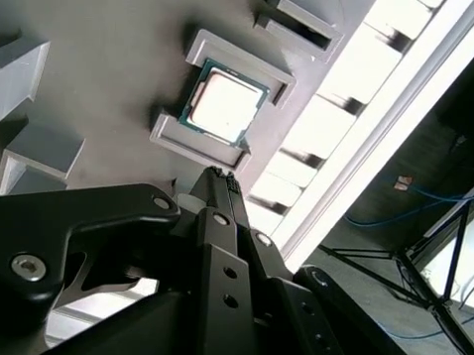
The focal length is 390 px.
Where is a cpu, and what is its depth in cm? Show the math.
Location: (222, 103)
Endpoints: (192, 90), (253, 118)
Span in pixels = sqrt((253 - 192)^2 + (118 - 90)^2) = 67 px
Physical span: about 3.7 cm
Depth = focal length * physical span / span in pixels = 390 * 3.7 / 67 = 21.5 cm
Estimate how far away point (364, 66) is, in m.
0.220
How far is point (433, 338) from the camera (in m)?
1.639
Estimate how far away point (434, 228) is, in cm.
101.1
